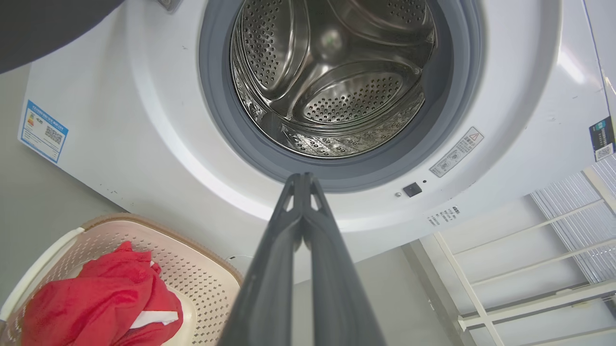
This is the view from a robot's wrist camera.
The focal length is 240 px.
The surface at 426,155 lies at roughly 34.1 cm from the camera.
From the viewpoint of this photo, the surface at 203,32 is 27.6 cm away.
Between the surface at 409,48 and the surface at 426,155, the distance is 39.1 cm.
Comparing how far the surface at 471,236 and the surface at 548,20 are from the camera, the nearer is the surface at 548,20.
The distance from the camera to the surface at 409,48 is 59.5 cm.
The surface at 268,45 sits 63.5 cm from the camera.
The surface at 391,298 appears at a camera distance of 112.5 cm.
